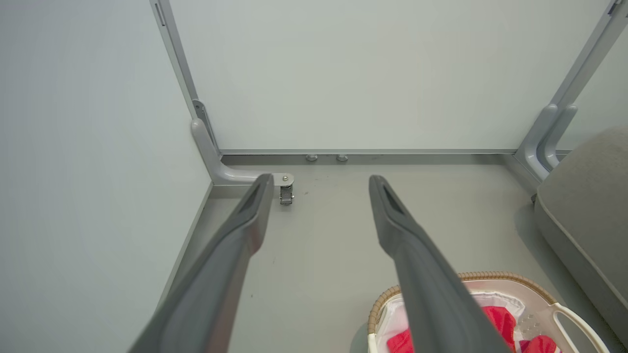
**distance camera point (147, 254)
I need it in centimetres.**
Approximately 36.8 cm

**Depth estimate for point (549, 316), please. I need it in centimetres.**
Approximately 33.5 cm

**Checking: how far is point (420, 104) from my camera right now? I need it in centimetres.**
Approximately 63.2 cm

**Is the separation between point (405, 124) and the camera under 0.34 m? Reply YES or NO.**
NO

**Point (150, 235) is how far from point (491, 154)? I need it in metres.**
Approximately 1.012 m

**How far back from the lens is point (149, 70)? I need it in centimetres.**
Approximately 36.5 cm

